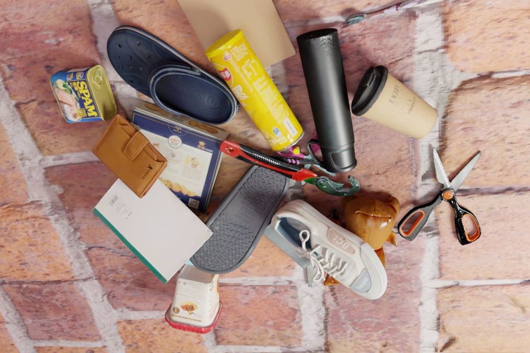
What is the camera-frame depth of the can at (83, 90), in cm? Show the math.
Opposite edges: (53, 92), (113, 93)
Actual size across the view ~ 11.1 cm
Apparent size = sqrt((113 - 53)**2 + (93 - 92)**2) = 60 px
Focal length ~ 480 px
Depth = focal length * actual size / apparent size = 480 * 11.1 / 60 = 88.8 cm
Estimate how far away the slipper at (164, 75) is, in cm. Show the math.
Opposite edges: (108, 38), (230, 120)
Actual size across the view ~ 25.6 cm
Apparent size = sqrt((230 - 108)**2 + (120 - 38)**2) = 147 px
Depth = focal length * actual size / apparent size = 480 * 25.6 / 147 = 83.6 cm
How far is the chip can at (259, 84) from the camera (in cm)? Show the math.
Opposite edges: (220, 38), (295, 144)
Actual size across the view ~ 22.5 cm
Apparent size = sqrt((295 - 220)**2 + (144 - 38)**2) = 130 px
Depth = focal length * actual size / apparent size = 480 * 22.5 / 130 = 83.1 cm
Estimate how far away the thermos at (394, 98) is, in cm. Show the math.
Opposite edges: (357, 87), (437, 118)
Actual size across the view ~ 14.4 cm
Apparent size = sqrt((437 - 357)**2 + (118 - 87)**2) = 86 px
Depth = focal length * actual size / apparent size = 480 * 14.4 / 86 = 80.4 cm
